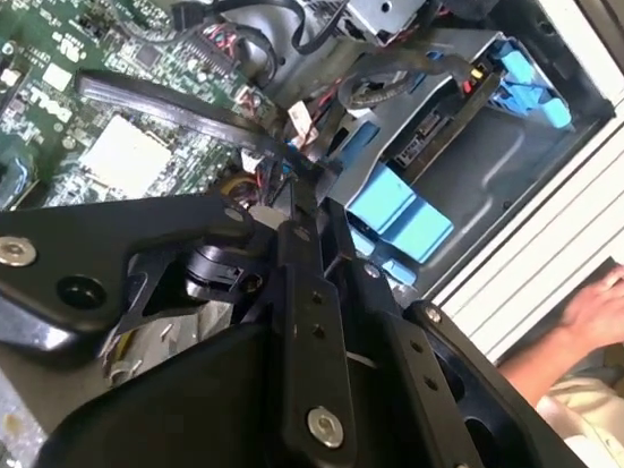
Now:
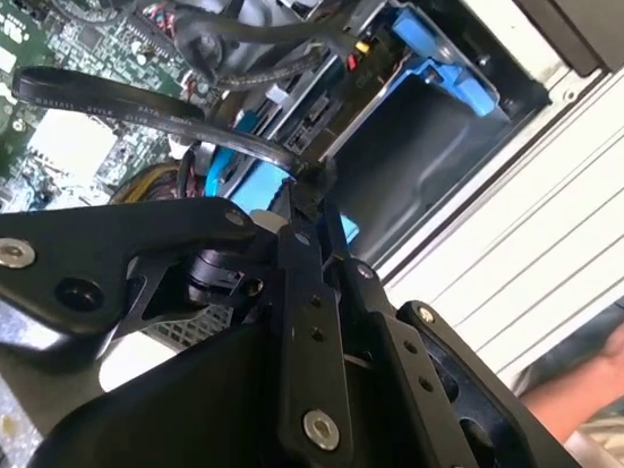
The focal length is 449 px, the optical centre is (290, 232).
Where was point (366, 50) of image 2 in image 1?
[480, 76]
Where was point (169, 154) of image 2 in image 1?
[218, 166]
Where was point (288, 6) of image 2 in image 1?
[374, 33]
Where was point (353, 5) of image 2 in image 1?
[431, 33]
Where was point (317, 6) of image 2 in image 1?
[398, 33]
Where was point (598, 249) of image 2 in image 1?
[575, 233]
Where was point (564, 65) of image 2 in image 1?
out of view
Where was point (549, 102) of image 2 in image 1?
[614, 116]
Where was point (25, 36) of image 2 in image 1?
[82, 55]
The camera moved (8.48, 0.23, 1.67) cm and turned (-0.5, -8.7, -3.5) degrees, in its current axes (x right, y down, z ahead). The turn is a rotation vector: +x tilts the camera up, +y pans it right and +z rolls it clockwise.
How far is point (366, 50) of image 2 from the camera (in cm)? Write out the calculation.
Same point in image 1: (480, 76)
Lens distortion: small
Corrected for the turn = (480, 76) rotated by (0.5, 8.7, 3.5) degrees = (578, 73)
Parallax in x = 578 - 366 = 212 px
Pixels from centre = 578 - 290 = 288 px
Depth = (focal length · move right - pixels from centre · move ahead) / parallax = (449 · 8.48 - 288 · 1.67) / 212 = (3807.52 - 480.96) / 212 = 3326.56 / 212 = 15.7 cm
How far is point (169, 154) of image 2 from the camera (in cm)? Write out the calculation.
Same point in image 1: (218, 166)
Lens distortion: small
Corrected for the turn = (218, 166) rotated by (0.5, 8.7, 3.5) degrees = (291, 161)
Parallax in x = 291 - 169 = 122 px
Pixels from centre = 291 - 290 = 1 px
Depth = (focal length · move right - pixels from centre · move ahead) / parallax = (449 · 8.48 - 1 · 1.67) / 122 = (3807.52 - 1.67) / 122 = 3805.85 / 122 = 31.2 cm
